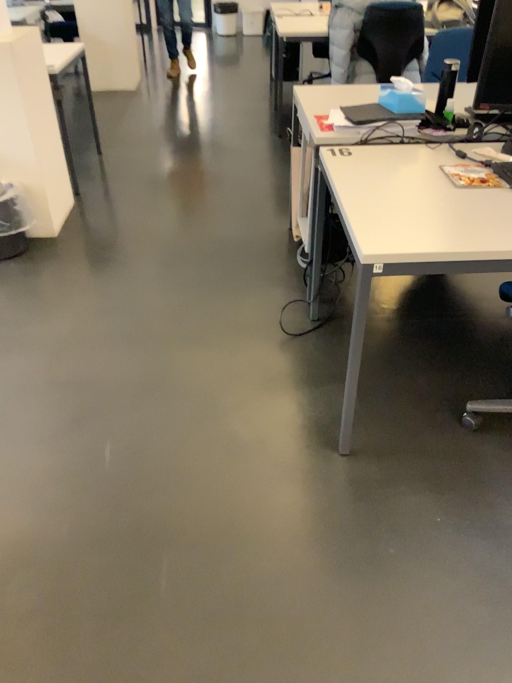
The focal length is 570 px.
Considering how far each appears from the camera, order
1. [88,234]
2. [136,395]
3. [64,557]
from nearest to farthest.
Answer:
1. [64,557]
2. [136,395]
3. [88,234]

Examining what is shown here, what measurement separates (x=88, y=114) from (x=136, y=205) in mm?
1101

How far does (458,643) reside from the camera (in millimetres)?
1358

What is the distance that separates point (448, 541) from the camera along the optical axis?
157cm

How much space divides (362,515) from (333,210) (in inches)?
35.3

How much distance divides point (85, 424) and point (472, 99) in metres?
1.69

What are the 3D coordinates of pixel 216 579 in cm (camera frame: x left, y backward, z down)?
(10, -149, 64)

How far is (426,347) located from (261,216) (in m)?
1.43

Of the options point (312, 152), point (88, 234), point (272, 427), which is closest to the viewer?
point (272, 427)

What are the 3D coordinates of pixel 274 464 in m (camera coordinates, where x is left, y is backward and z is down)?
(-0.06, -1.81, 0.41)

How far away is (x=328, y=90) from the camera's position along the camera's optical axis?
8.93 feet

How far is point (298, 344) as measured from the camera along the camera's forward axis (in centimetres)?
232

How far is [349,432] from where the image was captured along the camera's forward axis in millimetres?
1854

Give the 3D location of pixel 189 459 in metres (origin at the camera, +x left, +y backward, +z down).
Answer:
(0.21, -1.83, 0.40)

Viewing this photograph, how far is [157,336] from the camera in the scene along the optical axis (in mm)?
2375

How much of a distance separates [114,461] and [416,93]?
5.92 feet

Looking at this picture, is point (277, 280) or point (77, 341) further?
point (277, 280)

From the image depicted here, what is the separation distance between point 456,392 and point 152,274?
1.51 m

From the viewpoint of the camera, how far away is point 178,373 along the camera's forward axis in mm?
2180

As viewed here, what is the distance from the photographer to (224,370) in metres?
2.19

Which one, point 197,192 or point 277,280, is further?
point 197,192

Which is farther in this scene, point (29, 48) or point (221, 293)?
point (29, 48)

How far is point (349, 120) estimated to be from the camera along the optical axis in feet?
7.43
